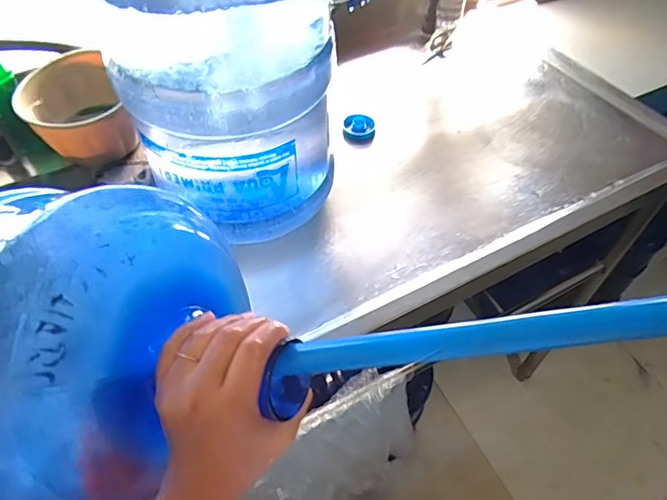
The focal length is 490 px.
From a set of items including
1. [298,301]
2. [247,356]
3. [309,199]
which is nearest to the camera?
[247,356]

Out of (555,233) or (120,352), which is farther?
(555,233)

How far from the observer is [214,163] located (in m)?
0.55

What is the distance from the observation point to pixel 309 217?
0.68m

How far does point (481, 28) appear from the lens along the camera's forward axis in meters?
1.12

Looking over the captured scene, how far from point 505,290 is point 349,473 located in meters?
0.71

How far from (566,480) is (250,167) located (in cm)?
126.1

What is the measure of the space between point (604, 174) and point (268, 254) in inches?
20.92

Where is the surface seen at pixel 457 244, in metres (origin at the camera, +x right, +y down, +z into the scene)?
(0.171, -0.008, 0.678)

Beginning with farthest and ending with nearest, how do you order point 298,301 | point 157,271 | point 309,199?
1. point 298,301
2. point 309,199
3. point 157,271

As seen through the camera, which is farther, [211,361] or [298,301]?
[298,301]

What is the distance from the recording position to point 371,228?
27.80 inches

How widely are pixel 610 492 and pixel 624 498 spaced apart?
3.8 cm

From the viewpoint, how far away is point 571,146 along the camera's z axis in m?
0.81

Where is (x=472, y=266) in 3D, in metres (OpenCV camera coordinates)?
(0.182, 0.021, 0.642)

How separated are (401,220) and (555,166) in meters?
0.28

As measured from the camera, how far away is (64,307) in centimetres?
29.7

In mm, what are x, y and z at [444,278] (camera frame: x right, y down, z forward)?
(144, 38, 637)

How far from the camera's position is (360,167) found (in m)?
0.78

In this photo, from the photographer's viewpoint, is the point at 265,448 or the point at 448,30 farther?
the point at 448,30

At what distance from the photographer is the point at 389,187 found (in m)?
0.75

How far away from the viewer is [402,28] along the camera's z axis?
42.53 inches

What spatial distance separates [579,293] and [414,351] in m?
0.92
